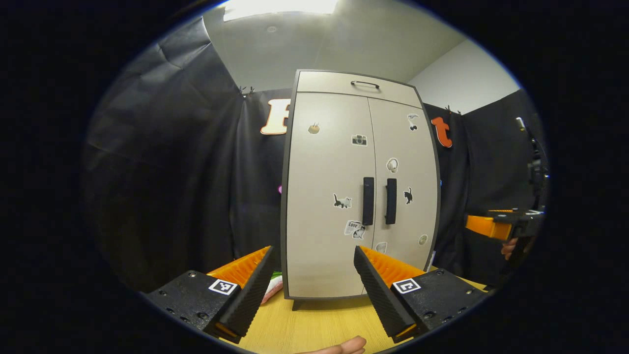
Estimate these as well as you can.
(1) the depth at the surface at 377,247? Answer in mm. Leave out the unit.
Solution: 405
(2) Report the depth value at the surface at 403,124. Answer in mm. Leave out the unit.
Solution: 453
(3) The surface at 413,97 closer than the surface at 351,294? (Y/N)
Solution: N.
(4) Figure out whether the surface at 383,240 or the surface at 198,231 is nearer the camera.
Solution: surface at 383,240
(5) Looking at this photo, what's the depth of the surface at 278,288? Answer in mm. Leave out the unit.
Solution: 523
